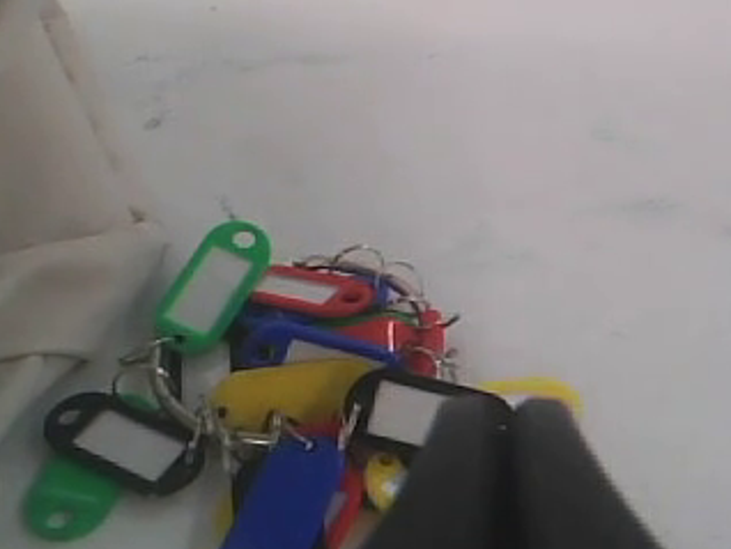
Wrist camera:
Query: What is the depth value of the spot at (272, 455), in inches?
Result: 12.0in
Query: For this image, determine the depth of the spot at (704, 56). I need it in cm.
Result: 49.7cm
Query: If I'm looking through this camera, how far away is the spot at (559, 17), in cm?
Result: 52.6cm
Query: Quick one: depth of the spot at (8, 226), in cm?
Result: 33.7cm
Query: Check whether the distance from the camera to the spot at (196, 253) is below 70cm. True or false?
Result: True
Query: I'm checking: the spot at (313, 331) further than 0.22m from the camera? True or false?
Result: True
